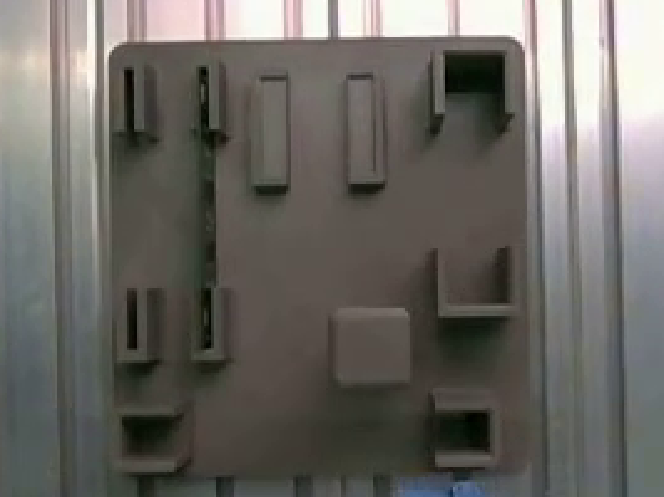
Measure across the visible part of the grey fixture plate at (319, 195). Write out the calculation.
Physical size: about 21.3 cm
Edges: (316, 43), (323, 473)
Size in pixels = sqrt((323 - 316)^2 + (473 - 43)^2) = 430 px
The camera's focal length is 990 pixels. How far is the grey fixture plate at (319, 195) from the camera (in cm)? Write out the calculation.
Depth = focal length * physical size / size in pixels = 990 * 21.3 / 430 = 49.0 cm
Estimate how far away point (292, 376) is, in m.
0.487
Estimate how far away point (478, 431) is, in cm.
46.4
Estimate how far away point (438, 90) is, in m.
0.453
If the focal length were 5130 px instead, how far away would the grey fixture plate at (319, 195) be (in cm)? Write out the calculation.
Depth = focal length * physical size / size in pixels = 5130 * 21.3 / 430 = 254.1 cm
